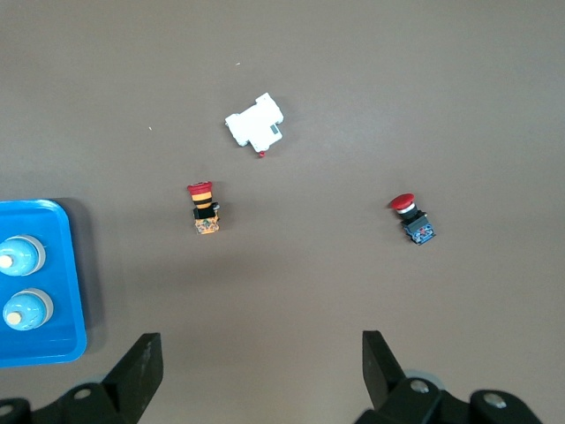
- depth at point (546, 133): 54.3 cm
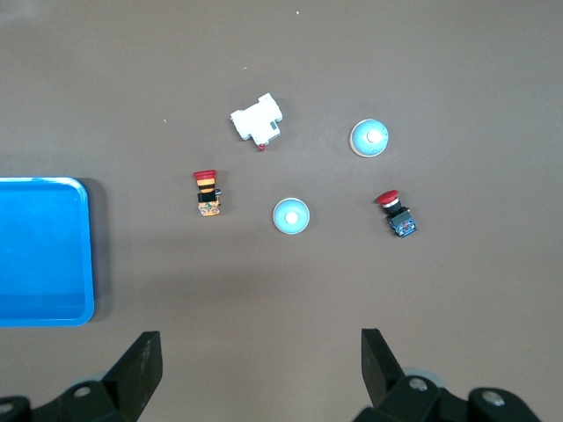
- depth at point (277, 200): 60.3 cm
